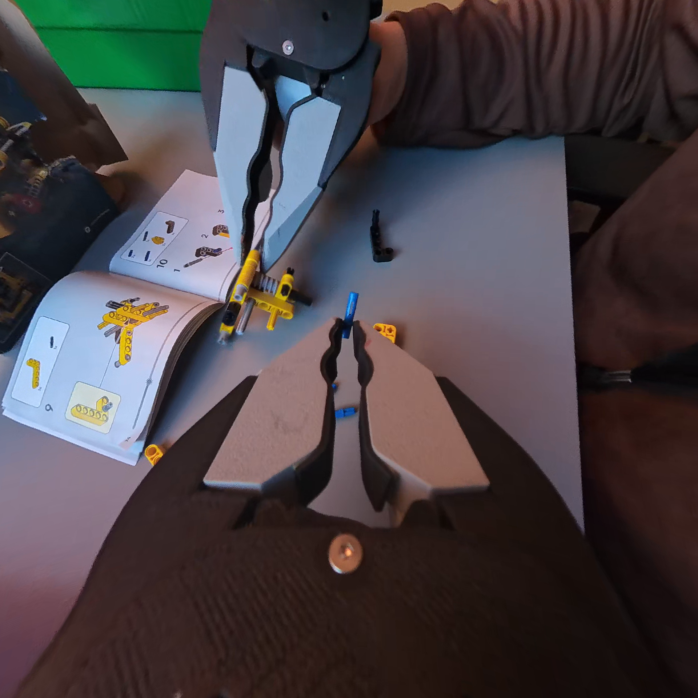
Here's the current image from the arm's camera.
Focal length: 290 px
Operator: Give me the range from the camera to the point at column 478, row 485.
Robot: 64 millimeters or so.
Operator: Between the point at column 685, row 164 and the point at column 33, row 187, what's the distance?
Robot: roughly 424 millimeters
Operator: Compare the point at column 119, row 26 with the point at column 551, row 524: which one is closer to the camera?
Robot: Going with the point at column 551, row 524.
